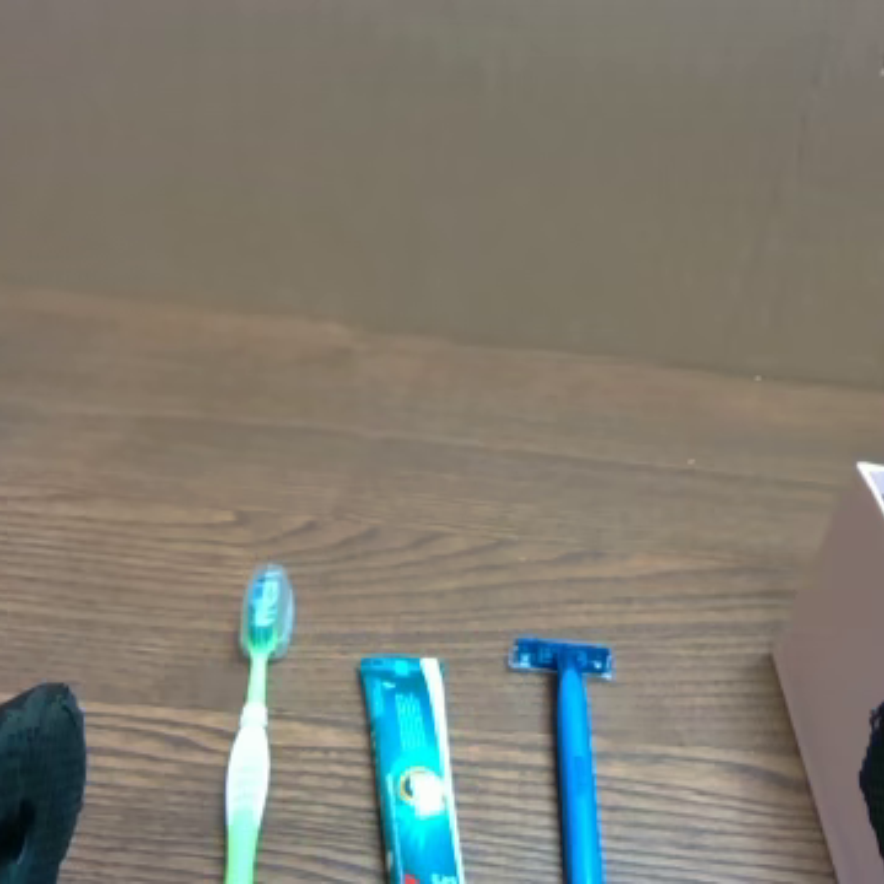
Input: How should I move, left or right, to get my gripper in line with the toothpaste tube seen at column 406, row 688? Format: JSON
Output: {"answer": "left"}
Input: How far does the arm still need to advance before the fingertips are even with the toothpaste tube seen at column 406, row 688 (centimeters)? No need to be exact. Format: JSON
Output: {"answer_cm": 16}
